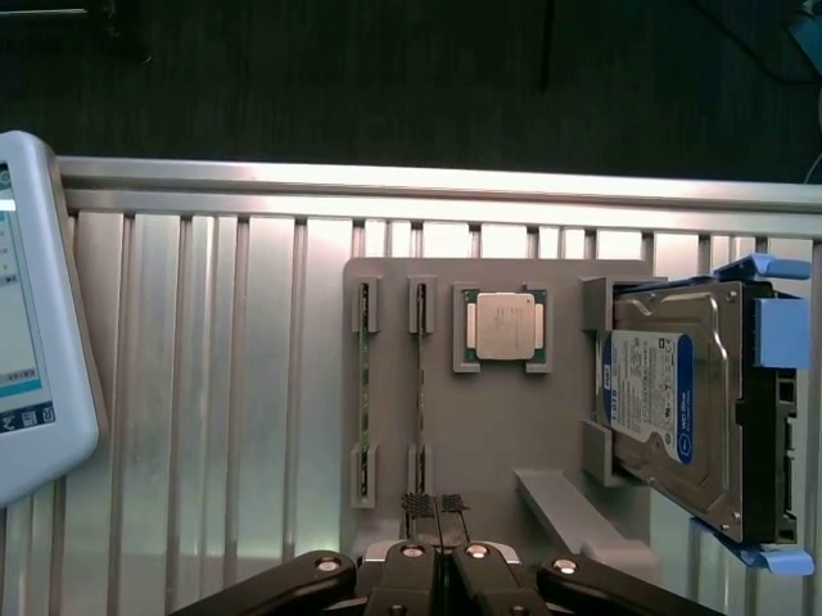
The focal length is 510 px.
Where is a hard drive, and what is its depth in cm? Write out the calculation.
Position in the image: (698, 411)
Opposite edges: (696, 281), (696, 516)
Apparent size = 516 - 281 = 235 px
Physical size ≈ 10.3 cm
Depth = focal length * physical size / apparent size = 510 * 10.3 / 235 = 22.4 cm
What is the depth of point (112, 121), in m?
1.186
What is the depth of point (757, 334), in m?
0.188
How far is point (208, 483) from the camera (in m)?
0.343
